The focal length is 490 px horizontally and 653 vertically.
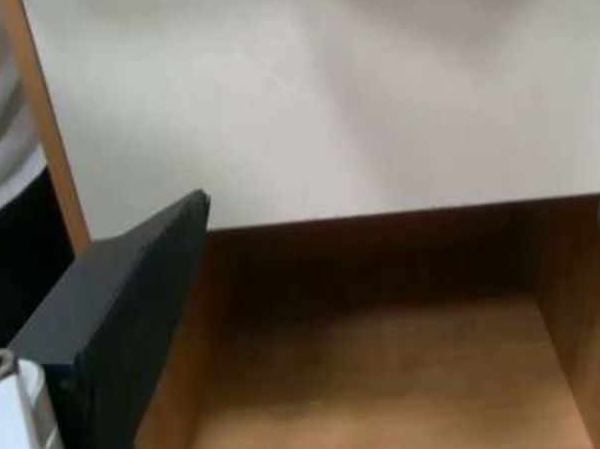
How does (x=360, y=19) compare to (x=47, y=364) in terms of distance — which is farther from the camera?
(x=360, y=19)

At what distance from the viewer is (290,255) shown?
0.66m

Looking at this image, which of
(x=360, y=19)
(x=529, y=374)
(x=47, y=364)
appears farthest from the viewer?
(x=529, y=374)

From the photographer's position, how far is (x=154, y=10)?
26.1 centimetres

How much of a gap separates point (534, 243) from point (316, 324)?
257mm

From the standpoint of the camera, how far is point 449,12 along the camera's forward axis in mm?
241

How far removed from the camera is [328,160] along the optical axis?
0.28m

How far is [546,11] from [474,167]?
0.07 m

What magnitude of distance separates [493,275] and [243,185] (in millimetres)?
388

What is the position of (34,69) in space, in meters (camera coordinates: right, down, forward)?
(-0.144, -0.064, 0.283)

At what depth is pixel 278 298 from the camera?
0.61 metres

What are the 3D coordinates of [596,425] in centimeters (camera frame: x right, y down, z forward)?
(25.1, 12.8, 39.0)

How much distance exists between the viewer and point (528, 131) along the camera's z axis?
10.22 inches

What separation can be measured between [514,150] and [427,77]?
0.06 metres

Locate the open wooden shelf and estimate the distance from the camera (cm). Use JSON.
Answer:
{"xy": [388, 418], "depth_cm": 46.2}

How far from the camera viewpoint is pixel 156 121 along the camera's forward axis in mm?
284

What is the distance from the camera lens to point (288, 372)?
20.74 inches
